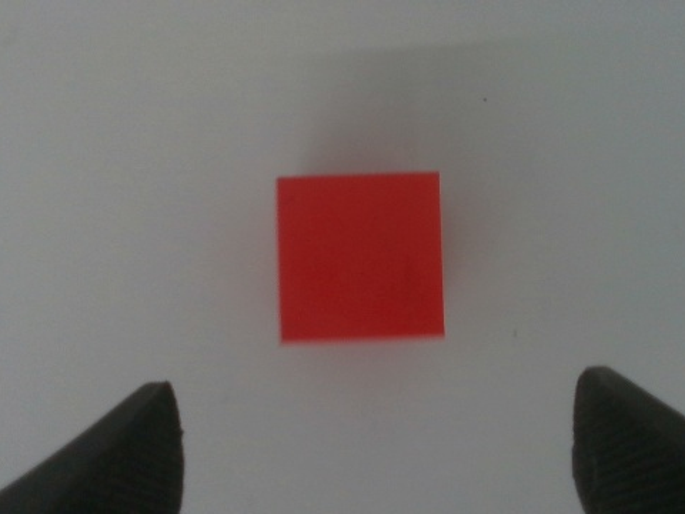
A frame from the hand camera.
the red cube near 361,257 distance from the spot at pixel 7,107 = 16.2 cm
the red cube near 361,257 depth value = 19.3 cm
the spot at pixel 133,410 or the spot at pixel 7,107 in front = the spot at pixel 133,410
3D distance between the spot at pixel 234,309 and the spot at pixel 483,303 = 9.7 cm
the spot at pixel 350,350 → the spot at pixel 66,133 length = 13.9 cm
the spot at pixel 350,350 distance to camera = 25.0 cm
